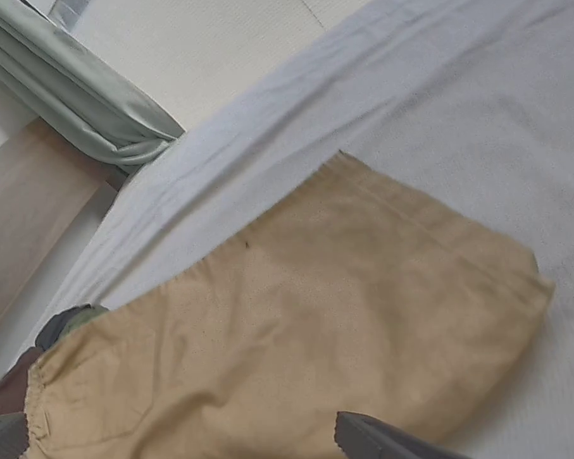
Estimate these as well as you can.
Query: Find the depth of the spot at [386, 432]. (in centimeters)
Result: 8.1 centimeters
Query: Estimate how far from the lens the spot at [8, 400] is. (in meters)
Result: 0.333 meters
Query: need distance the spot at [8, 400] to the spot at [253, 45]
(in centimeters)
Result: 122.1 centimeters
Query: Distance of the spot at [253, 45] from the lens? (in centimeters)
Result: 108.4 centimeters
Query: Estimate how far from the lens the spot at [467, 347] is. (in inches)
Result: 5.5 inches
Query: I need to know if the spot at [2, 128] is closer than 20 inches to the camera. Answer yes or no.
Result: no
